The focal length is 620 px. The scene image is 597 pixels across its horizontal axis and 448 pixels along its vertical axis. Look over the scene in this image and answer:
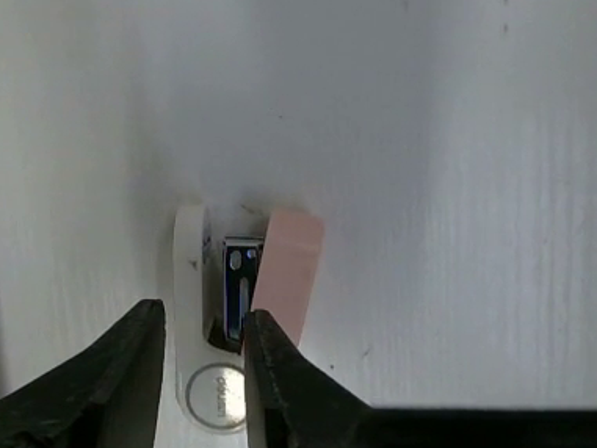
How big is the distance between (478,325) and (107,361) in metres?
0.131

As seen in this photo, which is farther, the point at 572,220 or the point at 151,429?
the point at 572,220

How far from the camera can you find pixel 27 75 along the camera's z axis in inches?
7.11

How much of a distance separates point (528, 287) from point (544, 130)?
4.7 cm

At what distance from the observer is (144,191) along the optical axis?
18.8 centimetres

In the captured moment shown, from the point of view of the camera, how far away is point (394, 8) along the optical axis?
7.08 inches

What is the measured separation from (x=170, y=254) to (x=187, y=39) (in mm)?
65

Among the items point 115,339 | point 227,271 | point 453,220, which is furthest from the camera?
point 453,220

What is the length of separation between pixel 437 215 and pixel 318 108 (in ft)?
0.157

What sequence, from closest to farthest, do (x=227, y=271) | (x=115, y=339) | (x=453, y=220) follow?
(x=115, y=339)
(x=227, y=271)
(x=453, y=220)

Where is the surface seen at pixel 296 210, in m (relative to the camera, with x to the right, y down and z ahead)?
(-0.001, -0.004, 0.190)

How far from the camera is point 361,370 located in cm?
20.0

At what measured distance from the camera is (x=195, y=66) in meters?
0.181

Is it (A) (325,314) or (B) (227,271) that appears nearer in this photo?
(B) (227,271)

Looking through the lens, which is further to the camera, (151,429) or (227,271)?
(227,271)

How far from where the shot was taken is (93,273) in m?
0.193

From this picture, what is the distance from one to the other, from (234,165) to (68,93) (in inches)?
2.17

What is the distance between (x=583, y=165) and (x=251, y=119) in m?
0.097

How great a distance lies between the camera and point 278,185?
188 millimetres

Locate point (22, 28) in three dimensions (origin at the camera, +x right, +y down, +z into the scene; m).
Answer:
(-0.082, -0.059, 0.178)

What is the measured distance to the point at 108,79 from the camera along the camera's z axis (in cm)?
18.1

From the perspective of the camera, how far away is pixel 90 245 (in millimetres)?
191

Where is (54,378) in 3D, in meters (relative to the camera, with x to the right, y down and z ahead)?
(-0.038, 0.024, 0.092)
